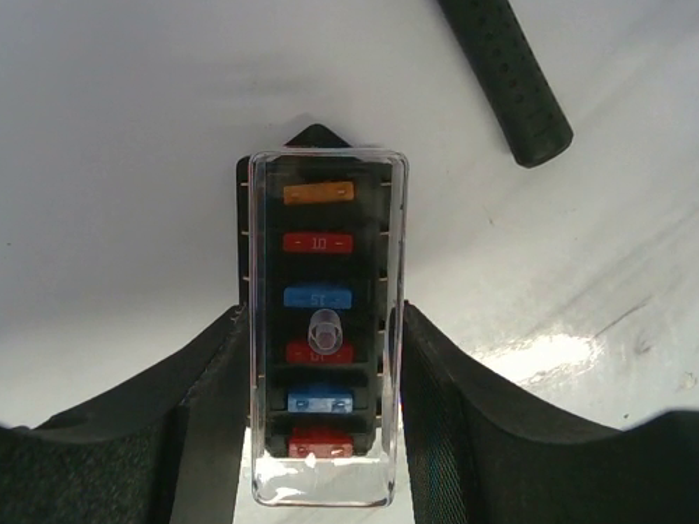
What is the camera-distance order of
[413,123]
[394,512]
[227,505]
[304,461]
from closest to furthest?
[227,505], [304,461], [413,123], [394,512]

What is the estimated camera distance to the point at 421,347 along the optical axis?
0.365 feet

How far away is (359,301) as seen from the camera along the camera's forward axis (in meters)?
0.153

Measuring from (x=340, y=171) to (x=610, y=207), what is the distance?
10.3 centimetres

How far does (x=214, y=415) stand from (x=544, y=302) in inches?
5.39

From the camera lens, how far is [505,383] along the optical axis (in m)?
0.093

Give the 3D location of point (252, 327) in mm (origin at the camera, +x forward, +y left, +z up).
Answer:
(149, 27, -18)

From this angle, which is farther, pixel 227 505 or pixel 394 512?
pixel 394 512

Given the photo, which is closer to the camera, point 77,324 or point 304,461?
point 304,461

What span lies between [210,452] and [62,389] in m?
0.126

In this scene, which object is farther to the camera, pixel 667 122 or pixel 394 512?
pixel 394 512

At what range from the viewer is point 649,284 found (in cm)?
19.8

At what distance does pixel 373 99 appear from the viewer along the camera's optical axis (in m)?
0.178

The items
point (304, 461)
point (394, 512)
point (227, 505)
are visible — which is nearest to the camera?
point (227, 505)

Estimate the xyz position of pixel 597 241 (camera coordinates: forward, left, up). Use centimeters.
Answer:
(19.3, -8.6, 0.7)

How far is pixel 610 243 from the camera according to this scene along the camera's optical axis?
19.4 centimetres

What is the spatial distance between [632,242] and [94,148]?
18.6 cm

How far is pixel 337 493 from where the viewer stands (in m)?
0.162

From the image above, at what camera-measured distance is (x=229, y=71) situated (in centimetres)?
17.3

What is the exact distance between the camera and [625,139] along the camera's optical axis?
18.6 centimetres

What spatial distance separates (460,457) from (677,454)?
44mm

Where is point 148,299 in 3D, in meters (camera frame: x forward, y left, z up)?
(0.187, 0.070, -0.013)

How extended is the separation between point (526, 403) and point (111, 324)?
15.2cm
